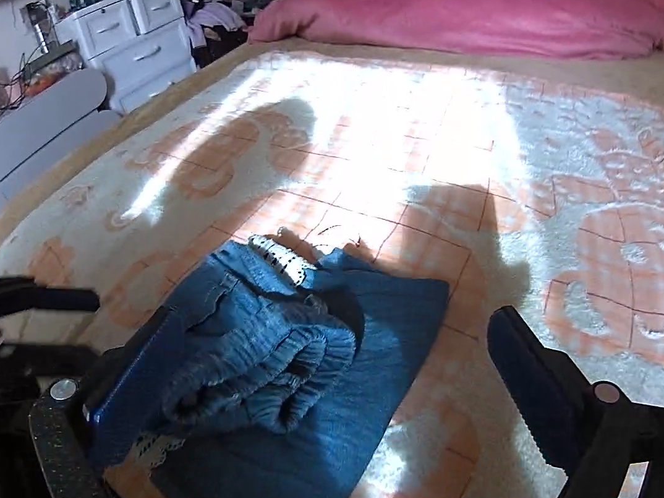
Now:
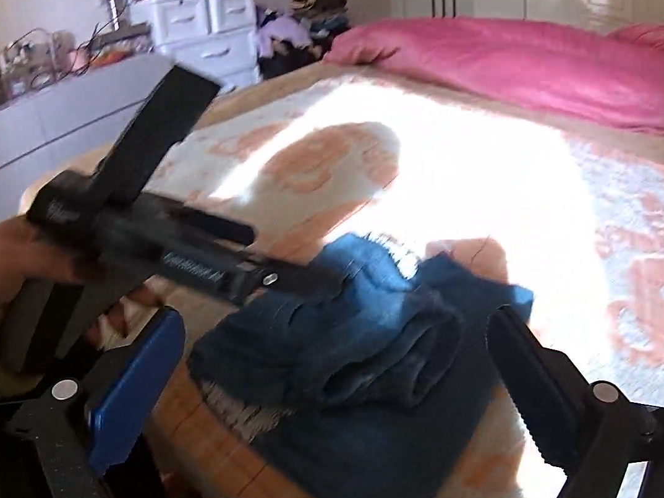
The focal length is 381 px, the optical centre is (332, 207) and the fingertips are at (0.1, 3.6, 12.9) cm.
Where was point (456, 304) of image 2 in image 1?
[351, 308]
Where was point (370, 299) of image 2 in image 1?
[247, 312]
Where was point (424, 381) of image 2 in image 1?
[301, 401]
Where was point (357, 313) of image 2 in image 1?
[230, 330]
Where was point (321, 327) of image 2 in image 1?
[188, 349]
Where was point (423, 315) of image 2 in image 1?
[305, 326]
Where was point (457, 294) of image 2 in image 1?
[353, 296]
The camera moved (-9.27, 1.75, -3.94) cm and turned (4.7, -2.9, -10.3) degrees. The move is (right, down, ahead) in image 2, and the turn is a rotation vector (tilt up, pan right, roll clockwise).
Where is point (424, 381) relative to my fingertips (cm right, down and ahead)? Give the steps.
In image 1: (301, 401)
Lens distortion: too large to triangulate
Estimated depth ~ 24.1 cm
Right of the camera ~ 6.4 cm
Down from the camera ~ 12.2 cm
Offset = (right, down, depth) - fingertips = (6.4, 12.2, 24.1) - (0.1, 3.6, 12.9) = (6.3, 8.6, 11.2) cm
Between the fingers? no
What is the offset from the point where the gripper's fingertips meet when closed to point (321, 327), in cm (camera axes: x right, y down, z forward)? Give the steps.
In image 1: (188, 349)
Lens distortion: too large to triangulate
Estimated depth ~ 28.1 cm
Right of the camera ~ -0.9 cm
Down from the camera ~ 9.2 cm
Offset = (right, down, depth) - fingertips = (-0.9, 9.2, 28.1) - (0.1, 3.6, 12.9) = (-1.0, 5.6, 15.2) cm
Between the fingers? no
